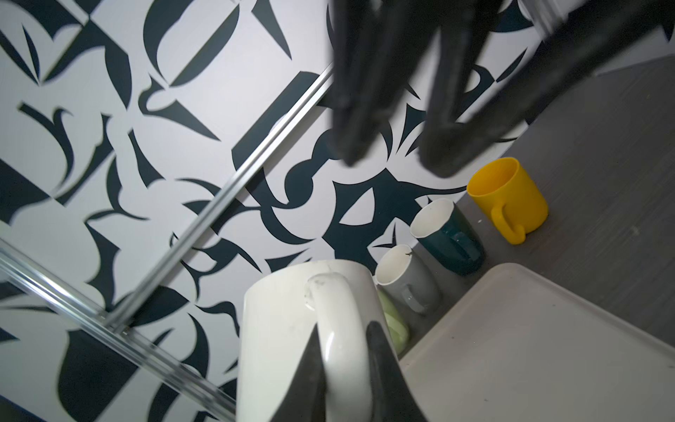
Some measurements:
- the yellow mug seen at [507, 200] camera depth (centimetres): 35
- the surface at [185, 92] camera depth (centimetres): 51
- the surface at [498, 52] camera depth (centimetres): 57
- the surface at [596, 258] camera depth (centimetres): 28
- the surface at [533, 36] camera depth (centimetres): 57
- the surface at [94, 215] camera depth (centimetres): 53
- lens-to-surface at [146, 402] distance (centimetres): 53
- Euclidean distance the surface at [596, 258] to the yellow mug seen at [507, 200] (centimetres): 11
